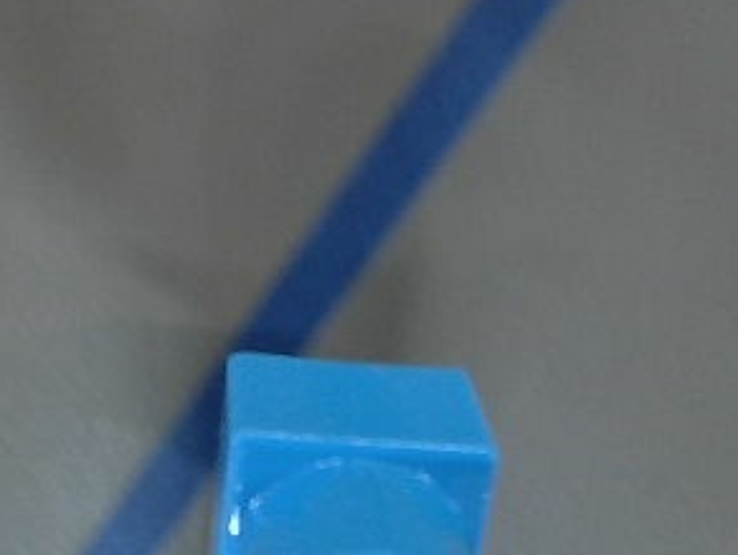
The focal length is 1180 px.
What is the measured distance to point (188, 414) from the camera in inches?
7.47

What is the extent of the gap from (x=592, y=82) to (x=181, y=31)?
6.1cm

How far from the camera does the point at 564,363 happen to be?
7.63 inches

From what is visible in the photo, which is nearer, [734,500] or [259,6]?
[259,6]

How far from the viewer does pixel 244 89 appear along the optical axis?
0.556 ft

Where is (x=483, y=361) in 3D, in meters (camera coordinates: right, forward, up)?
(0.018, 0.192, -0.013)

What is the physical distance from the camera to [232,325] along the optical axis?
184mm

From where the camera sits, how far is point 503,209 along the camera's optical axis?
7.17 inches

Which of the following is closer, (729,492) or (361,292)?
(361,292)

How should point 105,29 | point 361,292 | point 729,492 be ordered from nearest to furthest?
point 105,29, point 361,292, point 729,492

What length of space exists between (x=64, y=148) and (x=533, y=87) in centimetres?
7.0

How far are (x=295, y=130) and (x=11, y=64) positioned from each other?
4.2 cm

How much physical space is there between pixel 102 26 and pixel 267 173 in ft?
0.107

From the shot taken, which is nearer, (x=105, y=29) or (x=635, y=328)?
(x=105, y=29)

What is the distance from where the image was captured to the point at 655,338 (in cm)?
19.4

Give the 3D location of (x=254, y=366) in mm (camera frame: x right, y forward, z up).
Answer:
(-16, 164, -12)

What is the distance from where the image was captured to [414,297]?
0.608 ft

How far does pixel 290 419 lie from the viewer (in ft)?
0.523

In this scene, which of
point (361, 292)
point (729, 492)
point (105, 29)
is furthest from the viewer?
point (729, 492)

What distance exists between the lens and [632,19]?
174 mm

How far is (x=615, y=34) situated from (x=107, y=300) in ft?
0.280

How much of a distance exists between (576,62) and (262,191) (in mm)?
50

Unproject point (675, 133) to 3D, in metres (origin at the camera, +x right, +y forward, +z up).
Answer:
(0.046, 0.181, 0.022)
